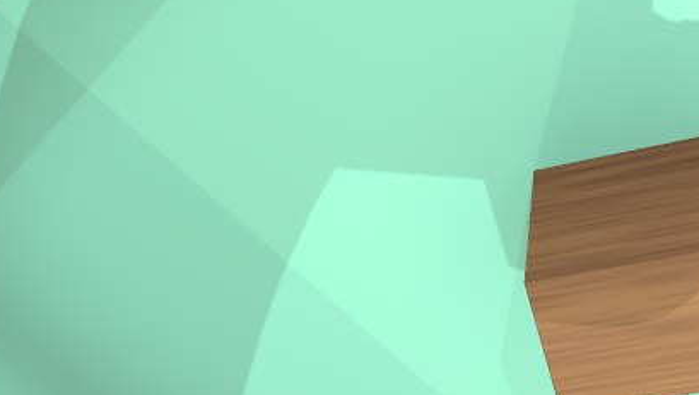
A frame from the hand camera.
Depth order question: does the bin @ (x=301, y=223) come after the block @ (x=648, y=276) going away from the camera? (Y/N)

Y.

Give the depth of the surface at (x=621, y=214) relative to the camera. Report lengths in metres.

0.193m.

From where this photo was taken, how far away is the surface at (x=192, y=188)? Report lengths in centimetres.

24.2cm.

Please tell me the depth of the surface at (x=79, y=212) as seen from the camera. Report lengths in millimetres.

252mm.

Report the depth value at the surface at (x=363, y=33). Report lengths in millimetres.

217mm.

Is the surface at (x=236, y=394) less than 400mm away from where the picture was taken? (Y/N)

Y.

